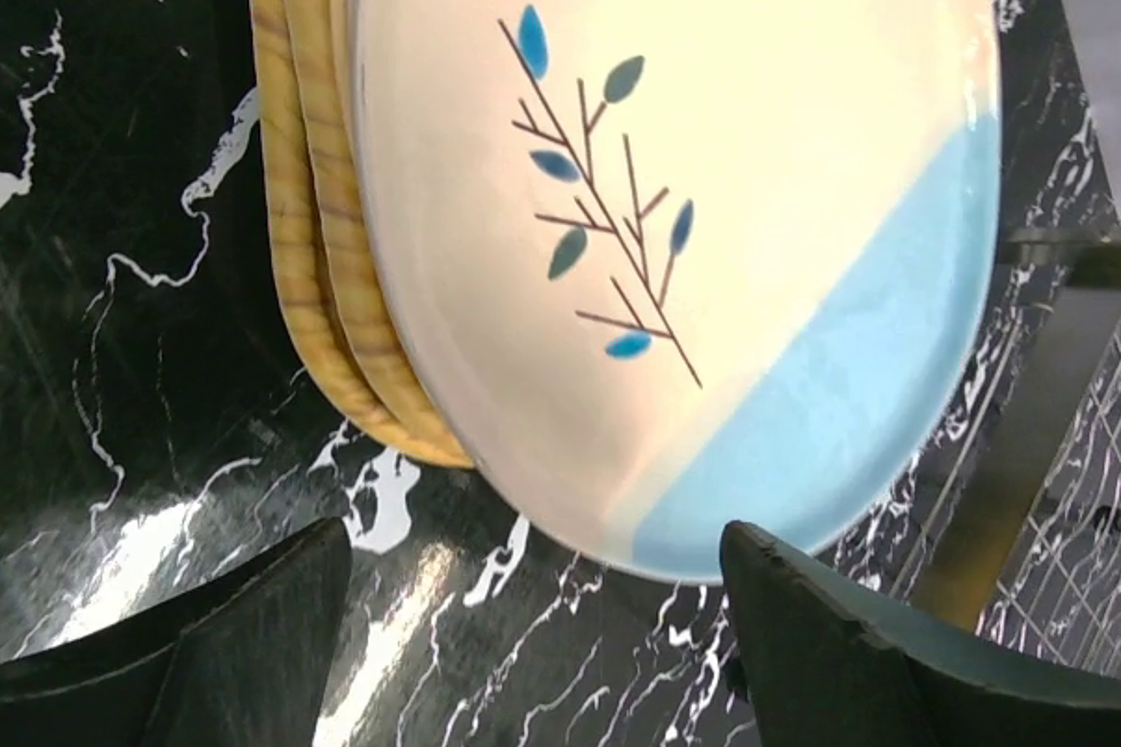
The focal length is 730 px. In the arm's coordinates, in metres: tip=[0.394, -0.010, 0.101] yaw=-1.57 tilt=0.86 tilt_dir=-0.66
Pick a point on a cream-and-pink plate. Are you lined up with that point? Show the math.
Cream-and-pink plate: pixel (681, 233)
Spot straight below the gripper: (371, 455)
Gap right in the image ≈ 0.047 m
Gap up in the image ≈ 0.064 m
Image right, in the arm's axes = (cos(yaw), sin(yaw)) = (cos(-1.57), sin(-1.57)) = (0.001, -1.000)
Image up, in the arm's axes = (-sin(yaw), cos(yaw)) = (1.000, 0.001)
Move = gap right × image right + gap up × image up = 0.047 × (0.001, -1.000) + 0.064 × (1.000, 0.001) = (0.064, -0.047) m
Goal = tip + move = (0.394, -0.010) + (0.064, -0.047) = (0.458, -0.057) m
Distance to move = √(0.064² + (-0.047)²) = 0.079 m
Lined up (within 0.02 m)? 0.079 ≥ 0.02, so no
